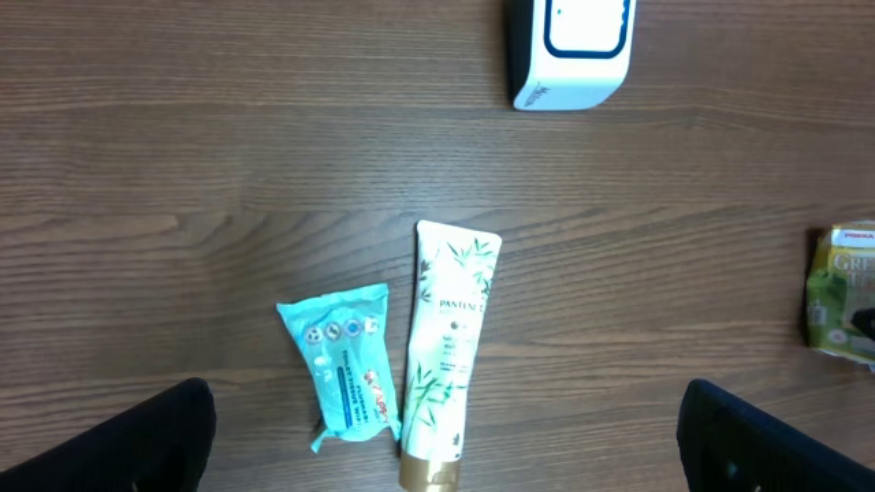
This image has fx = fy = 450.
Input: Measured only along the gripper's pointing direction, how far away from the fingertips is the teal packet near (335, 321)?
Output: ~0.216m.
Input: Do we move right or left to line up with the tube near (457, 250)?
Output: Right.
Input: Should you shift left or right to be lined up with the teal packet near (335, 321)?
Output: Left.
Input: For this image, determine the depth of the tube near (457, 250).
Output: ~0.373m.
